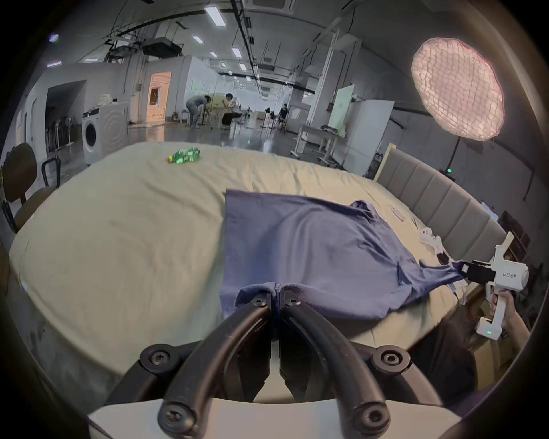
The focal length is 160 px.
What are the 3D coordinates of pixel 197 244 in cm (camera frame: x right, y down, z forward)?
(-15.6, 4.8, 30.2)

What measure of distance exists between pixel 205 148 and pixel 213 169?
356mm

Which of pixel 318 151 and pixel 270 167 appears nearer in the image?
pixel 270 167

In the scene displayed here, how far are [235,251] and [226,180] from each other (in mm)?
336

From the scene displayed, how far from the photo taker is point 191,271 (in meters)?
0.251

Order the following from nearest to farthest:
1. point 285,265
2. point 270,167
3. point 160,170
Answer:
point 285,265 < point 160,170 < point 270,167

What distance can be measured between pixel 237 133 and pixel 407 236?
508.6 centimetres

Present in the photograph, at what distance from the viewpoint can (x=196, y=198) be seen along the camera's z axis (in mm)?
425

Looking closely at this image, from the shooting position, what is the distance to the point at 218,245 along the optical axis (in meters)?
0.315

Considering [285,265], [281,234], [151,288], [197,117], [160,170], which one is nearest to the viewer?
[151,288]

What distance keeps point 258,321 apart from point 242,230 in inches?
11.65

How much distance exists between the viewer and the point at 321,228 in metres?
0.428

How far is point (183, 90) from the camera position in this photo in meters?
4.340

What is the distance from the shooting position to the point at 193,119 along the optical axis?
428.6 centimetres

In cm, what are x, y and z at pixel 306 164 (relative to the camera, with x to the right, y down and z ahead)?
(21.2, -37.0, 102.8)

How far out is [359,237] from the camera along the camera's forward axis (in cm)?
43.7

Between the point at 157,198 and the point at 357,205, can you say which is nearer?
the point at 157,198

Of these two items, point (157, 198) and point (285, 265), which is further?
point (157, 198)

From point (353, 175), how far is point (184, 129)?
16.521ft

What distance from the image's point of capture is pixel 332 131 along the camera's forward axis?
127.92 inches

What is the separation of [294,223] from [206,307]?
28.2cm

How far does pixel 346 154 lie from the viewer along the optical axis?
3471mm

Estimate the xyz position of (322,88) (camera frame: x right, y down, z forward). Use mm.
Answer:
(1721, -4738, 4434)
